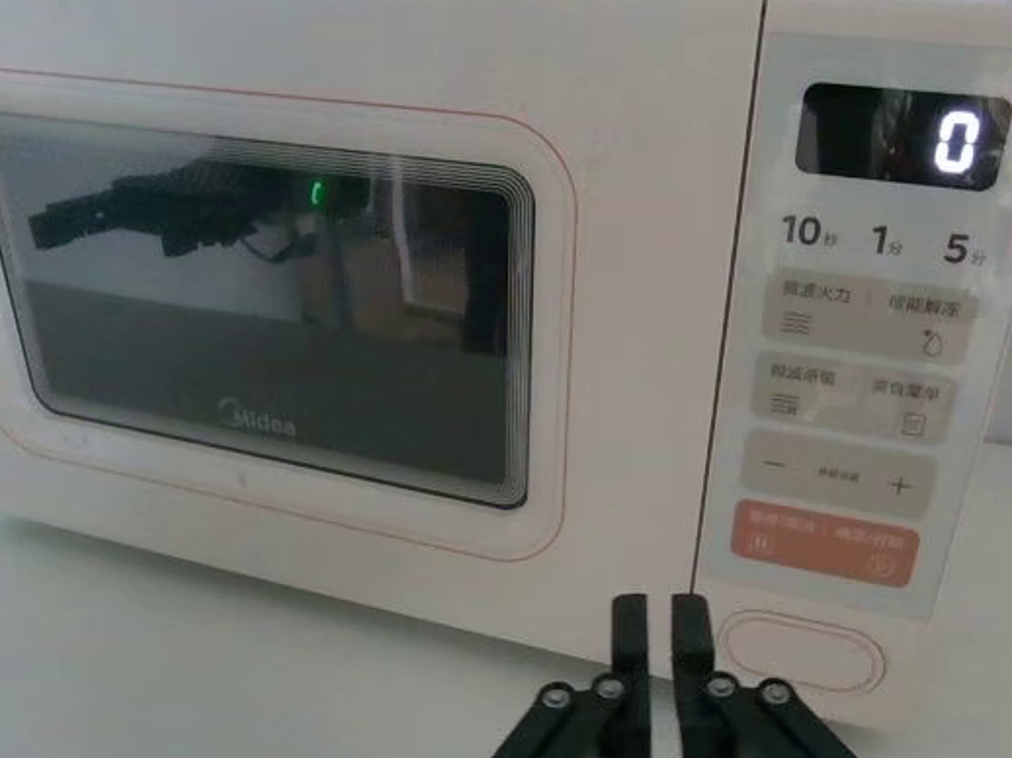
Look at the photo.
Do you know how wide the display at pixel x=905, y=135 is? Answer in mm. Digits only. 23
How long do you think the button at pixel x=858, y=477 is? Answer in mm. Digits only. 58
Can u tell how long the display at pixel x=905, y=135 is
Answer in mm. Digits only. 52
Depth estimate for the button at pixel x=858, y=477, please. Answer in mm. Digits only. 238
